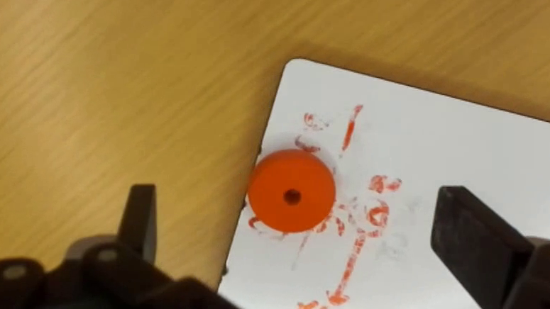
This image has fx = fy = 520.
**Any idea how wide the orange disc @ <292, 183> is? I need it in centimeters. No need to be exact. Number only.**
4

